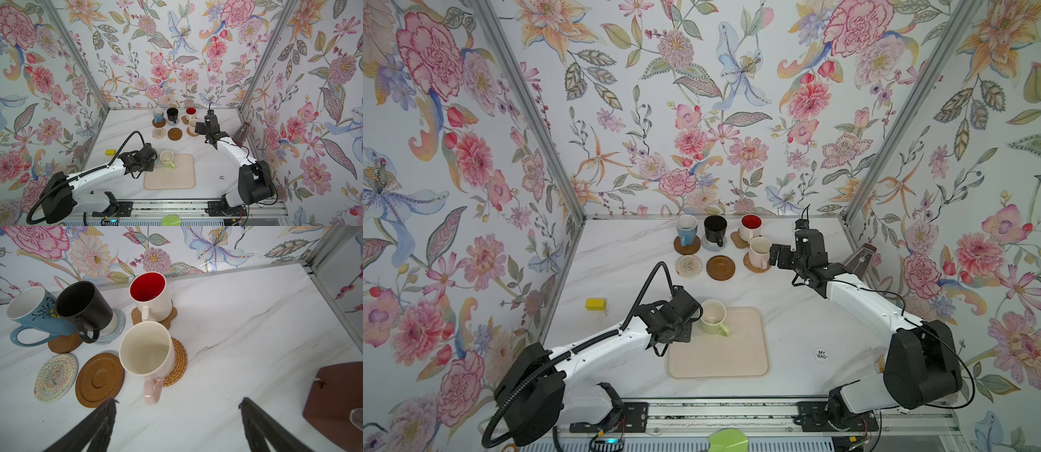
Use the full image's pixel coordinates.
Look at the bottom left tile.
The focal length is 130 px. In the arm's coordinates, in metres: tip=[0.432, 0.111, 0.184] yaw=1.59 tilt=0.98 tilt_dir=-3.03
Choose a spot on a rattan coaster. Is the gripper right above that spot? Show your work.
Rattan coaster: at (180, 359)
Where the gripper would land: (190, 409)
Error right in the image: about -0.017 m
Error up in the image: about 0.089 m
Image right, in the arm's axes = (cos(yaw), sin(yaw)) = (cos(1.59), sin(1.59)) = (-0.019, 1.000)
Image up, in the arm's axes = (-sin(yaw), cos(yaw)) = (-1.000, -0.019)
Move = error right * image right + error up * image up = -0.017 * (-0.019, 1.000) + 0.089 * (-1.000, -0.019) = (-0.089, -0.019) m
New position = tip + move = (0.432, 0.111) + (-0.089, -0.019) = (0.343, 0.092) m
Length of the move = sqrt((-0.089)^2 + (-0.019)^2) = 0.091 m
Lined up (within 0.02 m)? 0.091 >= 0.02, so no
